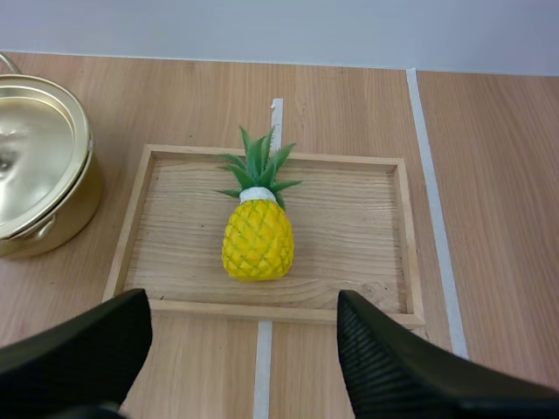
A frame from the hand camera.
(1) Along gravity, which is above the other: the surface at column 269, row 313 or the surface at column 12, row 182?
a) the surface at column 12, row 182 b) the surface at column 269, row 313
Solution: a) the surface at column 12, row 182
